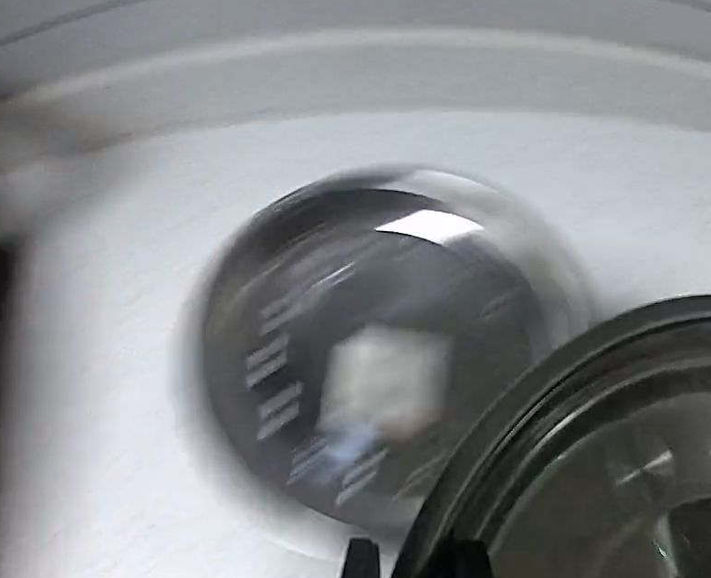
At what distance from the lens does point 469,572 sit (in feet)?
0.33

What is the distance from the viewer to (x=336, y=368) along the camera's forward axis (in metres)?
0.25

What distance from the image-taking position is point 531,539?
0.12 meters

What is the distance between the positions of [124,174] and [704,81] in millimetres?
345

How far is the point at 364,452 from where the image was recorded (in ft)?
0.76

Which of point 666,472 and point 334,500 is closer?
point 666,472

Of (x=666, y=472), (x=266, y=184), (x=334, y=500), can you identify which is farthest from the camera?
(x=266, y=184)

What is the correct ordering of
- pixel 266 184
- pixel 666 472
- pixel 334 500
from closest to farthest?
pixel 666 472
pixel 334 500
pixel 266 184

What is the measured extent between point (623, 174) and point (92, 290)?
12.09 inches

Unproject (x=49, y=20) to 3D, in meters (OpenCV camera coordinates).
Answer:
(-0.158, -0.146, 0.234)

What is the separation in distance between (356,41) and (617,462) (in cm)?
23.5

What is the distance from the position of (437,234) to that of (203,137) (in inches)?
6.01

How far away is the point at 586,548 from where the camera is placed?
12.0 cm

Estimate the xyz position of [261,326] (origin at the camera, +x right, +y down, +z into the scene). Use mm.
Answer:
(-43, 16, 256)

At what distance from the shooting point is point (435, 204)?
0.27 metres

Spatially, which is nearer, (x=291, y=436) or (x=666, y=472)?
(x=666, y=472)

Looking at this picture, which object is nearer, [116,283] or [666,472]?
[666,472]

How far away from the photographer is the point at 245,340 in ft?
0.83

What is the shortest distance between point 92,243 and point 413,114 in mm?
194

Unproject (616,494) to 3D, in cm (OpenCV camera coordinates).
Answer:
(6.7, 5.1, 12.5)

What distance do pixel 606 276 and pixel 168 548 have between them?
0.25 m

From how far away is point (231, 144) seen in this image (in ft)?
1.03

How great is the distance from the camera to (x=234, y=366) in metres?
0.25
